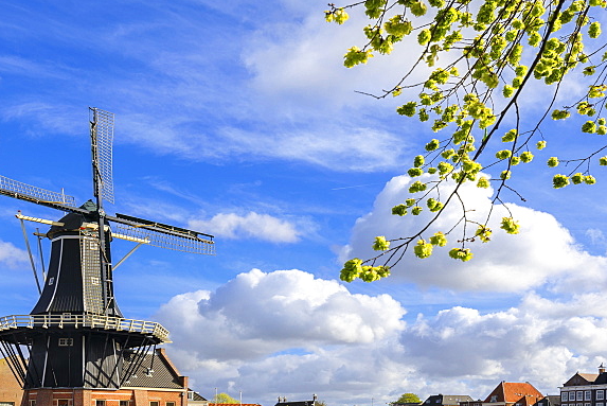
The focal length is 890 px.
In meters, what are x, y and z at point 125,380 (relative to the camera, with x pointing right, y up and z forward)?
(-12.63, -12.54, 62.81)

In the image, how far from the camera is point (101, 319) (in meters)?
59.2

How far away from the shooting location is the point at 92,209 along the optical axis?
64024 millimetres

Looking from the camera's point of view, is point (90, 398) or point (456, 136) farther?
point (90, 398)

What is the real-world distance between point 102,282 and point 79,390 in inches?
298

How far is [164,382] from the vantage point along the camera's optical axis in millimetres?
66121

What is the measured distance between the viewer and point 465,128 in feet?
31.0

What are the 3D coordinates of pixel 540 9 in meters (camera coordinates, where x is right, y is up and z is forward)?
(2.33, 1.91, 8.78)

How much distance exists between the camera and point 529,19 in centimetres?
896

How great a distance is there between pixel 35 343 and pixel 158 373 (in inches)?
380

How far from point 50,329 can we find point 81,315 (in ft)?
8.41

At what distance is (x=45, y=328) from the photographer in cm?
5875

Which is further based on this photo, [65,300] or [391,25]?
[65,300]

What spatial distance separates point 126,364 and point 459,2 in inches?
2301

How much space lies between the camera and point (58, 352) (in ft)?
198

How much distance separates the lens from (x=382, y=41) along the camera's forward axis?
871 centimetres

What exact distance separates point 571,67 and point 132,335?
180ft

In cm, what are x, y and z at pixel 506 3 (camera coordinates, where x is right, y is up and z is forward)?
(194, 190, 852)

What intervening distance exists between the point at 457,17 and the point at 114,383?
5736cm

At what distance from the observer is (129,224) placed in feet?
218

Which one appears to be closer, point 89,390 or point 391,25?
point 391,25
